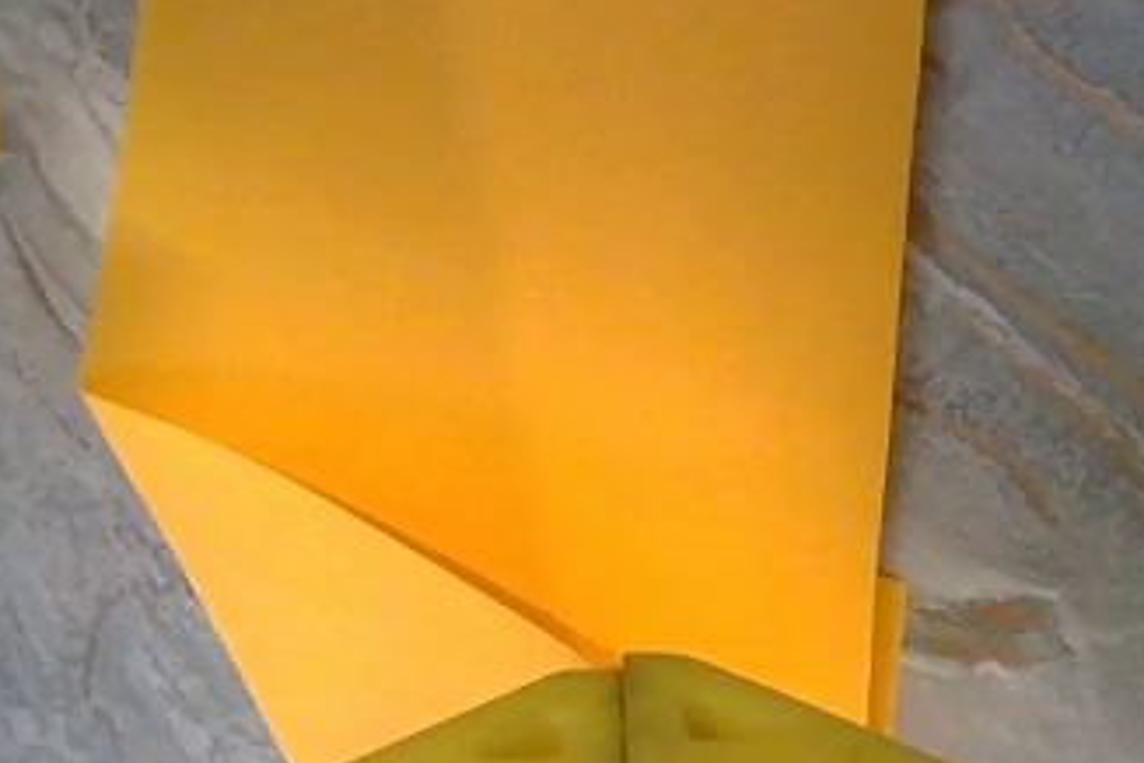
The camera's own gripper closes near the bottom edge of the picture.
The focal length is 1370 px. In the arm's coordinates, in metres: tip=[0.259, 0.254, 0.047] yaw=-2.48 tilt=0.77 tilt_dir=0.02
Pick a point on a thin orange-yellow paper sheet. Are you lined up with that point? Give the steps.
Thin orange-yellow paper sheet: pixel (491, 355)
Going straight down, the gripper lands at: (841, 621)
Offset right in the picture: about -0.038 m
Offset up in the picture: about 0.022 m
Picture right, in the arm's axes = (cos(yaw), sin(yaw)) = (cos(-2.48), sin(-2.48)) = (-0.789, -0.614)
Picture up, in the arm's axes = (-sin(yaw), cos(yaw)) = (0.614, -0.789)
Move = offset right * picture right + offset up * picture up = -0.038 * (-0.789, -0.614) + 0.022 * (0.614, -0.789) = (0.043, 0.006) m
Target = tip + move = (0.259, 0.254) + (0.043, 0.006) = (0.302, 0.260) m
Distance to move = sqrt(0.043^2 + 0.006^2) = 0.043 m
Lined up (within 0.02 m)? 0.043 >= 0.02, so no
